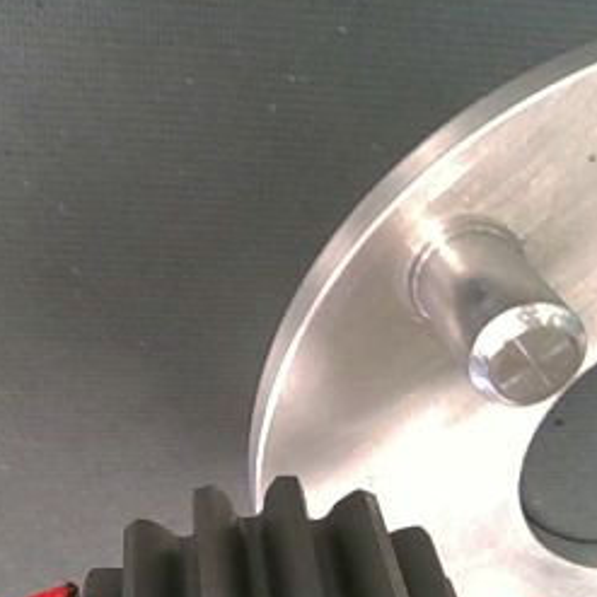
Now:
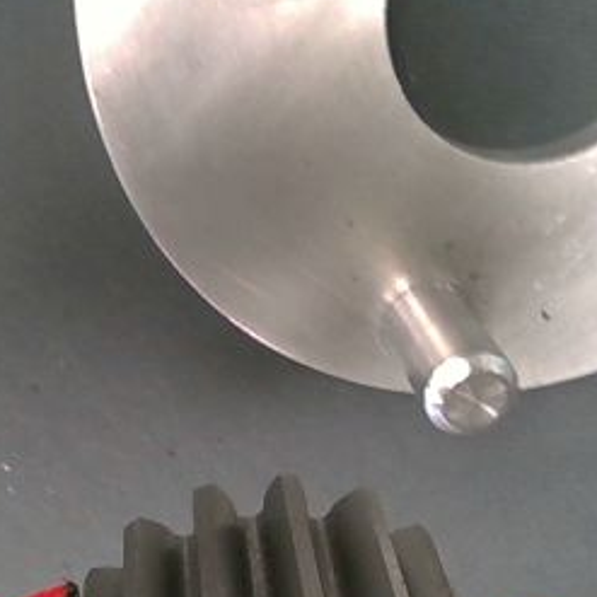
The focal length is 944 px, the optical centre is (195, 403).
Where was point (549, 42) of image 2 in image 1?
out of view
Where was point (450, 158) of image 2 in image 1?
[573, 574]
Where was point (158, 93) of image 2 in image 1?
hidden
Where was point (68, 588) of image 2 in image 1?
on the gripper
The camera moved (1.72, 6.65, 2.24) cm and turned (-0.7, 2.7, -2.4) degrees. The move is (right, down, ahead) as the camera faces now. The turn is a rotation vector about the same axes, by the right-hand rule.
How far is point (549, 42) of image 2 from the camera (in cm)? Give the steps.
Match in image 1: out of view, so can't triangulate
Depth ≈ 14.0 cm
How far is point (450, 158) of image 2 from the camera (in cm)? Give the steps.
Match in image 1: (573, 574)
Lens distortion: small
Without the rotation = (573, 574) rotated by (0.7, -2.7, 2.4) degrees = (515, 574)
Parallax in y = 574 - 158 = 416 px
Pixels from centre = 574 - 403 = 171 px
Depth = (focal length · move down - pixels from centre · move ahead) / parallax = (944 · 6.65 - 171 · 2.24) / 416 = (6277.6 - 383.04) / 416 = 5894.56 / 416 = 14.2 cm
